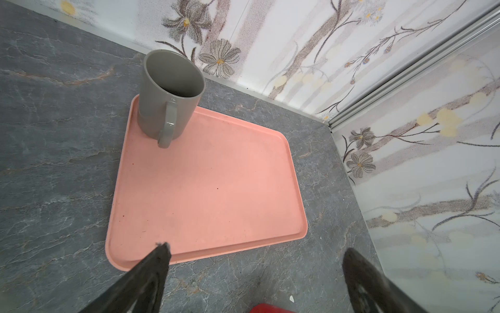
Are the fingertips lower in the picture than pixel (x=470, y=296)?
no
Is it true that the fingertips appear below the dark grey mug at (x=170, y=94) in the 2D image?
yes
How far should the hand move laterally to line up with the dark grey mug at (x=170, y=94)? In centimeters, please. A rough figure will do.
left by 11 centimeters
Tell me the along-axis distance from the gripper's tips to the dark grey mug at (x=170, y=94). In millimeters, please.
169 millimeters
